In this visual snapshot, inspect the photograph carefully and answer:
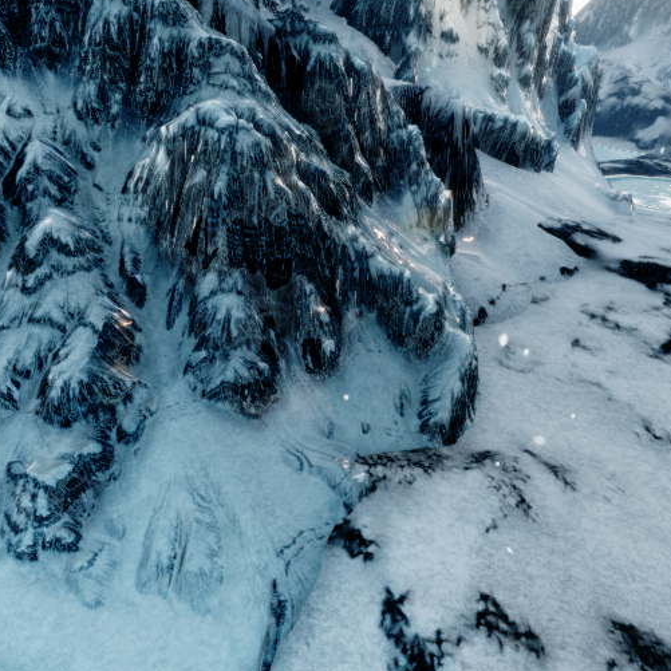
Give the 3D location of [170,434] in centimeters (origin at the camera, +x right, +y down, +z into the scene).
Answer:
(-138, 82, 386)

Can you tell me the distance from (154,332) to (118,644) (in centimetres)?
235

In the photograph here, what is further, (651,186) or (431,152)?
(651,186)

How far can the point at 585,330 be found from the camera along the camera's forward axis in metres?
7.18

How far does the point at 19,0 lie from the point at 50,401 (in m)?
4.47

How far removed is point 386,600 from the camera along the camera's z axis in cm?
342

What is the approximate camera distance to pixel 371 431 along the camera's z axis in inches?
185

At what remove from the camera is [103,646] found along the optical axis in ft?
9.83

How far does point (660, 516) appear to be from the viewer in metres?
4.30

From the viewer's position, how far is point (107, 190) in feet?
15.1

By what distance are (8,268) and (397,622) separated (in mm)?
4337

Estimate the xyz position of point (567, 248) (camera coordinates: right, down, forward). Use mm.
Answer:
(5704, -2149, 9960)

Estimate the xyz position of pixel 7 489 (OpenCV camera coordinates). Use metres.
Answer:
(-2.28, 1.06, 3.31)

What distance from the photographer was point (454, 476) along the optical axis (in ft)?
14.5

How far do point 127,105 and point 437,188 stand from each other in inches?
198

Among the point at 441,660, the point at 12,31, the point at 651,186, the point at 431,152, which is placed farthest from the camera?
the point at 651,186

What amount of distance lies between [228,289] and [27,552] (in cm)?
242

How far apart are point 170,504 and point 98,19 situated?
17.0ft

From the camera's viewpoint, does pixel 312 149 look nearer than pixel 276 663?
No

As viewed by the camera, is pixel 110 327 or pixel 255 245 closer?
pixel 110 327

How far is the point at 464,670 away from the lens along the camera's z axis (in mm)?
3028

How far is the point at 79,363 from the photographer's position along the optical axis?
3.61 meters

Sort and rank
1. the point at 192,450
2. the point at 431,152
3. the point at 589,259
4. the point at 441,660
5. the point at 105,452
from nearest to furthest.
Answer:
the point at 441,660, the point at 105,452, the point at 192,450, the point at 431,152, the point at 589,259
